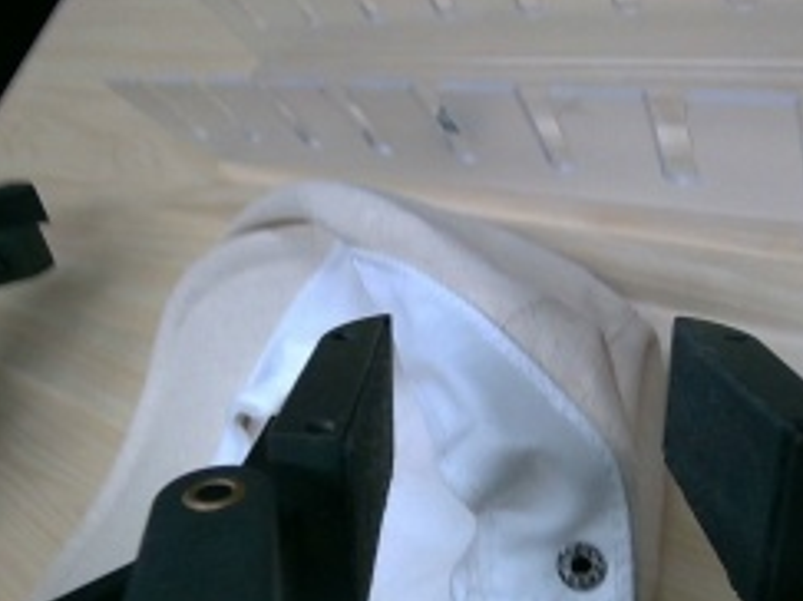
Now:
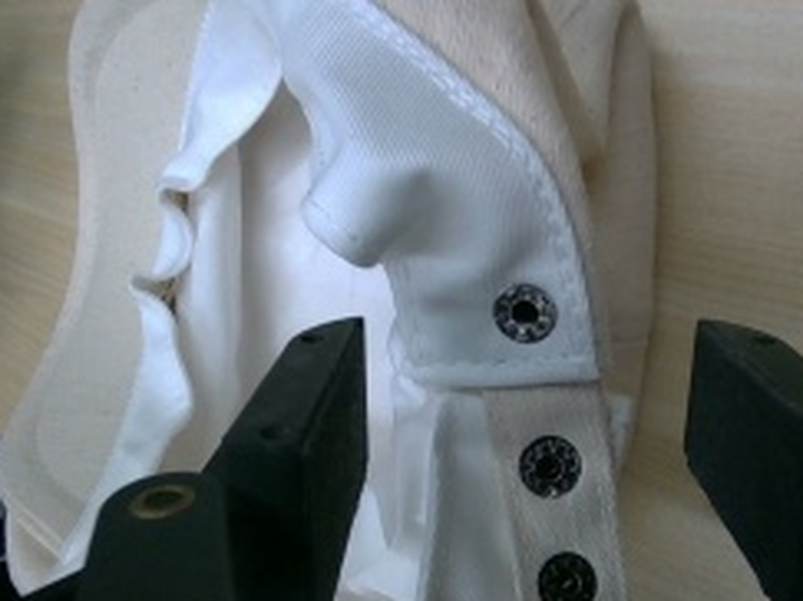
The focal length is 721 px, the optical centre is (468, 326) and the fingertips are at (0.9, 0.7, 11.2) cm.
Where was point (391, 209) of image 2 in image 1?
[503, 474]
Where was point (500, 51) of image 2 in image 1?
[586, 375]
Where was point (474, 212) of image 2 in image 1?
[558, 485]
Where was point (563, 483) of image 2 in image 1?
out of view
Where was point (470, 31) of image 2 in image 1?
[566, 358]
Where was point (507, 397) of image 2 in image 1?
out of view
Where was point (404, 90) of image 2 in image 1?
[519, 392]
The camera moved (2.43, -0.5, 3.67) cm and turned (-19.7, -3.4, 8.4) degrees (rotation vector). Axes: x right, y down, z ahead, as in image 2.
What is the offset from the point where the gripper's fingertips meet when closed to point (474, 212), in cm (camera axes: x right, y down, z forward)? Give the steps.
Same point in image 1: (558, 485)
Lens distortion: small
With the camera's turn undone = (558, 485) rotated by (19.7, 3.4, -8.4) degrees = (605, 217)
Shift in x = 605 - 474 = 131 px
Pixels from centre = 605 - 468 = 137 px
Depth = (focal length * move right - pixels from centre * move ahead) / shift = (721 * 2.43 - 137 * 3.67) / 131 = (1752.03 - 502.79) / 131 = 1249.24 / 131 = 9.5 cm
Right of the camera = (x - centre x) * depth / focal length = (474 - 468) * 9.5 / 721 = 0.1 cm
Down from the camera = (y - centre y) * depth / focal length = (212 - 326) * 9.5 / 721 = -1.5 cm
Offset = (right, down, depth) - fingertips = (0.1, -1.5, 9.5) - (0.9, 0.7, 11.2) = (-0.8, -2.2, -1.7) cm
If I closed now, would that point be between the fingertips? no
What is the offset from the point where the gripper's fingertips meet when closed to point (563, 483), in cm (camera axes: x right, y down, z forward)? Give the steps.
Same point in image 1: out of view, so can't triangulate
Estimated depth: about 10.6 cm
Right of the camera = (x - centre x) * depth / focal length = (563 - 468) * 10.6 / 721 = 1.4 cm
Down from the camera = (y - centre y) * depth / focal length = (483 - 326) * 10.6 / 721 = 2.3 cm
Offset = (right, down, depth) - fingertips = (1.4, 2.3, 10.6) - (0.9, 0.7, 11.2) = (0.5, 1.6, -0.6) cm
If I closed now, would that point be between the fingertips? maybe
